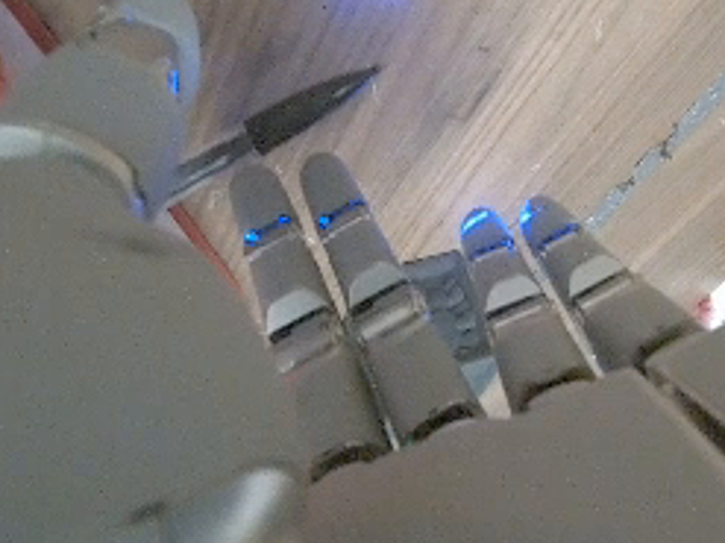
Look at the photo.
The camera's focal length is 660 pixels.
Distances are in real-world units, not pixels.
point x=365, y=101 / point x=430, y=206 distance:
72 millimeters
point x=717, y=107 distance from lens:
301 millimeters
camera-to-point x=221, y=68 distance:
185 millimeters
far object point x=430, y=206 vs point x=365, y=101:
point x=430, y=206
point x=670, y=224/point x=236, y=265 closer to camera:
point x=236, y=265
point x=638, y=24 distance to camera:
233 millimeters
